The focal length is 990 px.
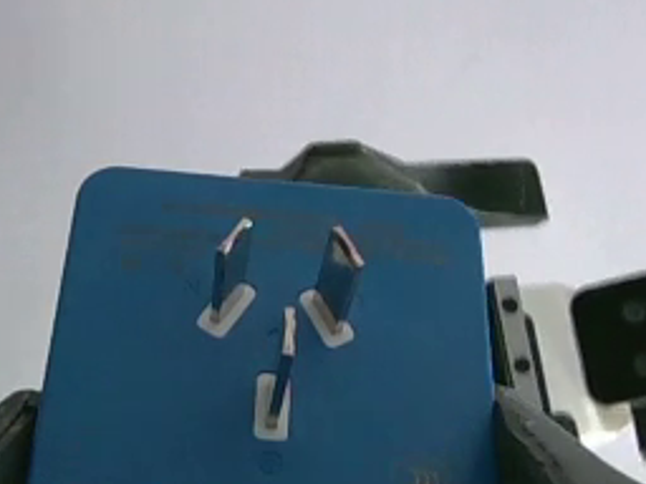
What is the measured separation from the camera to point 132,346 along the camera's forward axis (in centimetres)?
12.6

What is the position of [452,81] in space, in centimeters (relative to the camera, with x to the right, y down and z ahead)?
(9.4, -11.6, 73.2)

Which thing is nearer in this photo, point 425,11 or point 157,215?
point 157,215

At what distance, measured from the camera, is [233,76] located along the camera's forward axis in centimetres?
71.7

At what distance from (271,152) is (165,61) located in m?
0.10

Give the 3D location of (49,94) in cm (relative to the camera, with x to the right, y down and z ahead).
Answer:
(-20.0, -10.7, 71.0)

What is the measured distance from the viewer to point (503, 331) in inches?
12.82

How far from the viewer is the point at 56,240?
2.471 ft

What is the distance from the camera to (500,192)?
314 mm

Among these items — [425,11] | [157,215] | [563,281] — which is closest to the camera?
[157,215]

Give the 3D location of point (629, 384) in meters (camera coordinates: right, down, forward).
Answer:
(0.101, 0.047, 0.330)

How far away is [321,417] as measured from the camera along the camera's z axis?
4.95 inches

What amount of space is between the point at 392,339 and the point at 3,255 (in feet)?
2.21

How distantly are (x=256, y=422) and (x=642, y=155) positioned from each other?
0.69m

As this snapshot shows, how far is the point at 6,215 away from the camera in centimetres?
74.2

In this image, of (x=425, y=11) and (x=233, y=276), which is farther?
(x=425, y=11)

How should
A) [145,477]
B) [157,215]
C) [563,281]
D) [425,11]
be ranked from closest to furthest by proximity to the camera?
[145,477]
[157,215]
[425,11]
[563,281]

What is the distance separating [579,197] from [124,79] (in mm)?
355

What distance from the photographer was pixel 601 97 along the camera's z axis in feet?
2.45

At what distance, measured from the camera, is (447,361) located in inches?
5.22

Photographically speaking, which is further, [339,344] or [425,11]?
[425,11]

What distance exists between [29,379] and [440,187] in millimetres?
579
